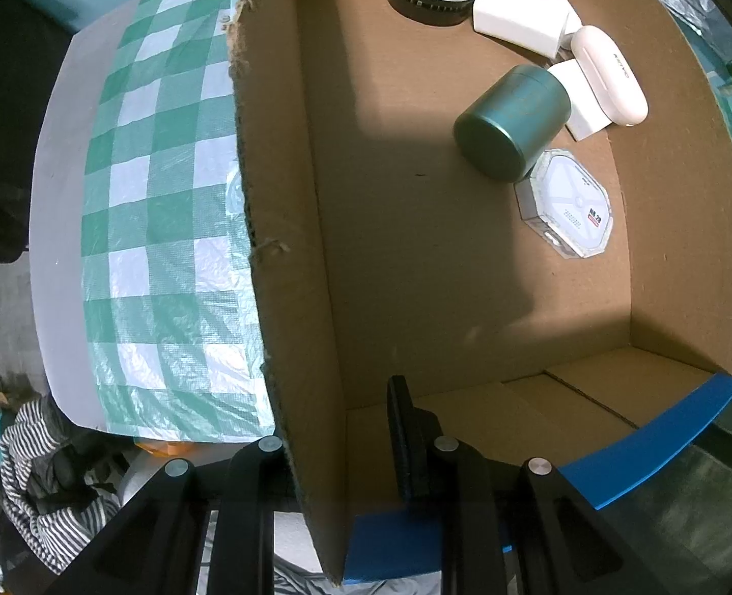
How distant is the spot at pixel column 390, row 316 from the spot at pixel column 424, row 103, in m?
approx. 0.130m

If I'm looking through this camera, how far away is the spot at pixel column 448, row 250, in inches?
approx. 6.8in

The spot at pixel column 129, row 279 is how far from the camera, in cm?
approx. 18.4cm

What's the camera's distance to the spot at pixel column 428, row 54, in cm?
approx. 15.5cm

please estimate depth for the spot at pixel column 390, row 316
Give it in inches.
approx. 6.9in

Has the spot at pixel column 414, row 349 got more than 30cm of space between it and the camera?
no

